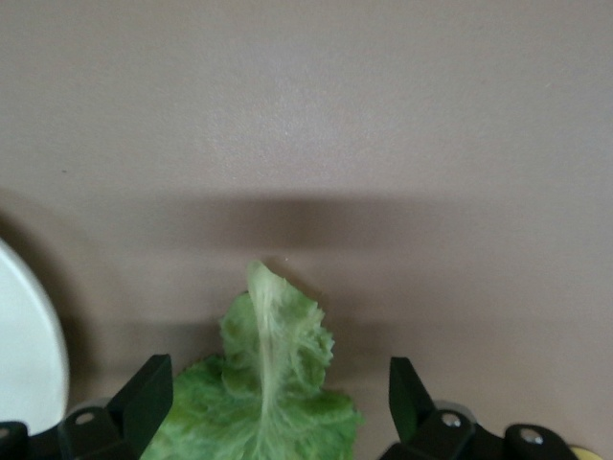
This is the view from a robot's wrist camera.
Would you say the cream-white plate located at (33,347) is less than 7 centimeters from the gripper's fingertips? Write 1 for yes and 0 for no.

0

